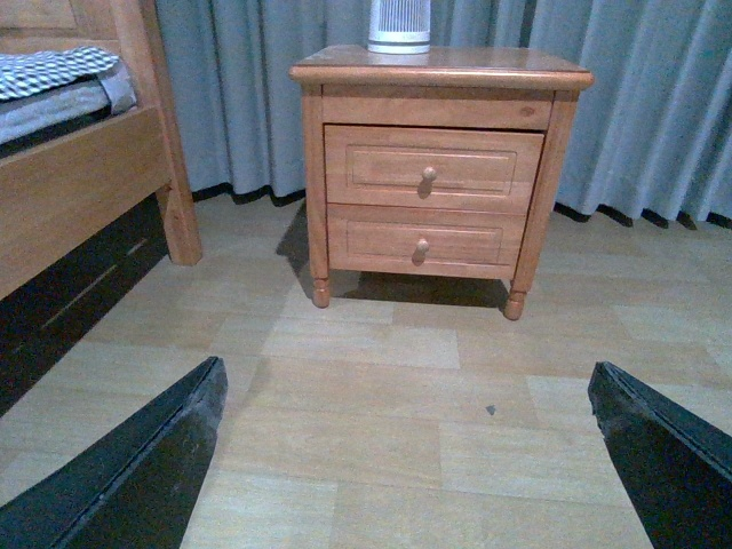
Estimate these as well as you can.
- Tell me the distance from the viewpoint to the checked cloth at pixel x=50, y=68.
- Approximately 69.8 cm
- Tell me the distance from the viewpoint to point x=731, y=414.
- Approximately 71.8 cm
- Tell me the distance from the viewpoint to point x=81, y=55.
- Approximately 77.3 cm
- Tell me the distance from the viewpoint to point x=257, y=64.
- Approximately 112.1 cm
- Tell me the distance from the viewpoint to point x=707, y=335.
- Approximately 91.7 cm
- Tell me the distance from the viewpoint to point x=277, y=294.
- Approximately 101.7 cm
